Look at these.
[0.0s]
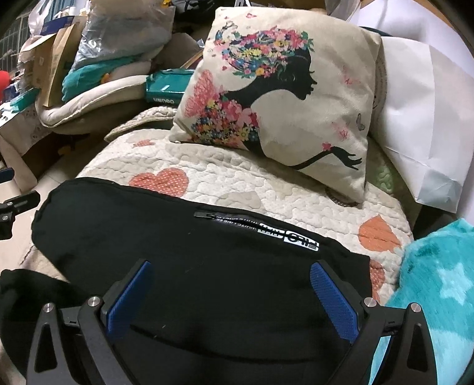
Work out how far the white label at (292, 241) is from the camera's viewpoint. 0.207m.
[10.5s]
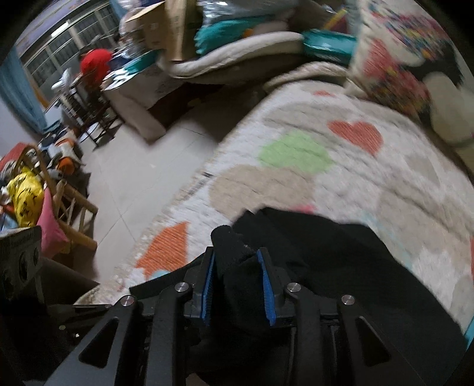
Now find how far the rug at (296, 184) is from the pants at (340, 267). 0.108m.
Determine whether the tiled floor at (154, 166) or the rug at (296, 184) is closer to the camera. The rug.
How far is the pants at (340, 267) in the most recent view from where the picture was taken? 0.137m.
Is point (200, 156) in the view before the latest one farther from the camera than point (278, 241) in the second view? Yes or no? Yes.
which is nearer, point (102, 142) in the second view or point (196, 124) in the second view Point (196, 124) in the second view.
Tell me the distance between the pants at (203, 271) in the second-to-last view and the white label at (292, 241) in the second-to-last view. 0.104m.
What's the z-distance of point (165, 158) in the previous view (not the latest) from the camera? 0.300m.
